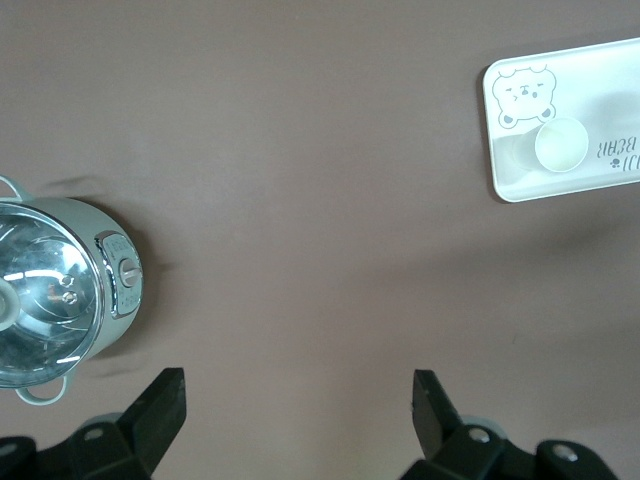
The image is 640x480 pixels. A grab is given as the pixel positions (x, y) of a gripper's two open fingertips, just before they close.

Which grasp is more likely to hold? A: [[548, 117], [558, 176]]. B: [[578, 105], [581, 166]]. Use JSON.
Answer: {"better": "A", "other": "slips"}

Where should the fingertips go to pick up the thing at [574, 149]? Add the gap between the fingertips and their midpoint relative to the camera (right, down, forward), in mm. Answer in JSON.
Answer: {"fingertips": [[545, 117], [553, 178]], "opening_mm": 90, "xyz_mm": [332, -141, 565]}

